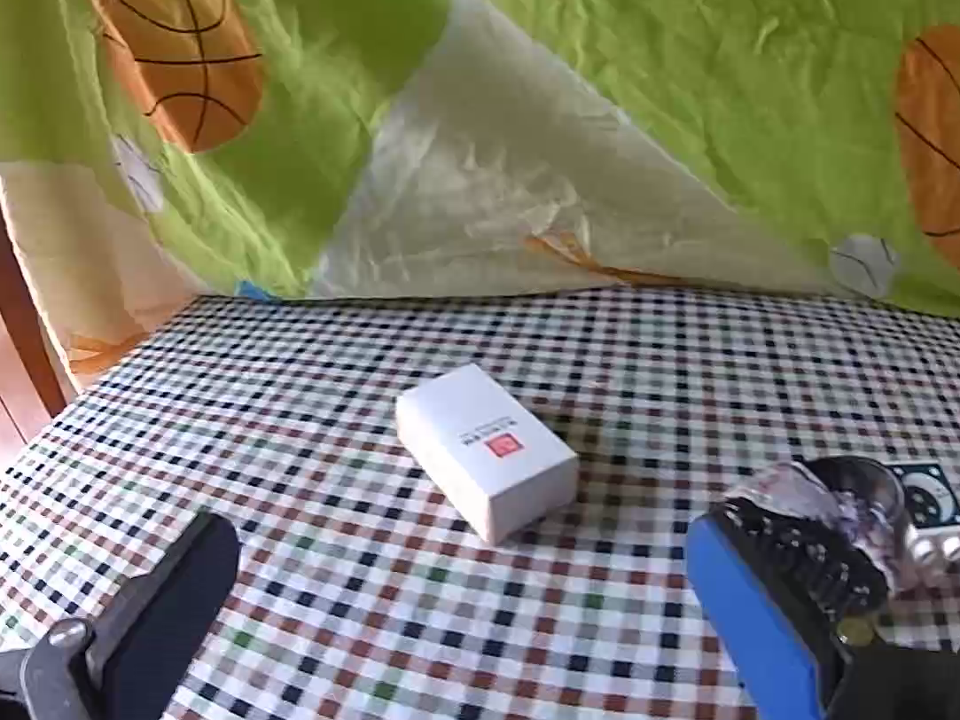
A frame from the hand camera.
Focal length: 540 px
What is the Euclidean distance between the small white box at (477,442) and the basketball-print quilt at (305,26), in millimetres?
Roughly 253 mm.
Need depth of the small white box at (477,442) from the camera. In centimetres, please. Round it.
Approximately 21 cm.
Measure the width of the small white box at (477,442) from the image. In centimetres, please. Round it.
It's about 5 cm across.
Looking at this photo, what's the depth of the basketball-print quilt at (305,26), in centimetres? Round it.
26 cm.
